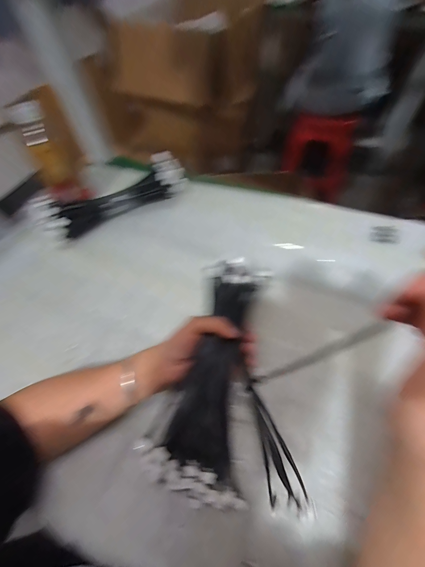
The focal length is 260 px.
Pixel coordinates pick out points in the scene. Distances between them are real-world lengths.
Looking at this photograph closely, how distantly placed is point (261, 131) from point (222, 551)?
5.858ft

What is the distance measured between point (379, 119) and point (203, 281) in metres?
1.810

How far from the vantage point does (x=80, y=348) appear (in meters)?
0.389

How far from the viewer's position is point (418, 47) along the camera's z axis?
1.234 m

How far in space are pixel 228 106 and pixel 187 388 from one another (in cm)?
146.7

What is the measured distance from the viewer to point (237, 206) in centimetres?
47.5

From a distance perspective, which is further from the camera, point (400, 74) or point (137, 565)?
point (400, 74)

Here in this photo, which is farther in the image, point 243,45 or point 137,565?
point 243,45

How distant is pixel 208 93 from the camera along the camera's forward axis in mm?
1268

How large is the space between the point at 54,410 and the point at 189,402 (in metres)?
0.148

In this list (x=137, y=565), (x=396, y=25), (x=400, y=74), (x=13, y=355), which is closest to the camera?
(x=137, y=565)

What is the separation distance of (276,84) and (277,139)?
30.9cm

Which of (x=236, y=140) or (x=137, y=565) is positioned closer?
(x=137, y=565)

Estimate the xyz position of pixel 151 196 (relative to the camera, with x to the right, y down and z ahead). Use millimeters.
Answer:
(-122, -175, 530)

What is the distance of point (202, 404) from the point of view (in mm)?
293

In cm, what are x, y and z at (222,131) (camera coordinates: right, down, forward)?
(5.8, -84.4, 146.5)

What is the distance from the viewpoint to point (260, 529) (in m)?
0.265

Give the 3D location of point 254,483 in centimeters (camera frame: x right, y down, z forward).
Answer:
(4.6, 22.1, 29.2)

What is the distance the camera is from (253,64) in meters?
1.256

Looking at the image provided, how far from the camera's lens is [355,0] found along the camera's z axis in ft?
3.175

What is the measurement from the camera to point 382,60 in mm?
1124

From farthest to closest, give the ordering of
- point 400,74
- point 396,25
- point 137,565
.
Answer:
point 400,74 → point 396,25 → point 137,565

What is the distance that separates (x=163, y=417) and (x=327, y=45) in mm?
1453
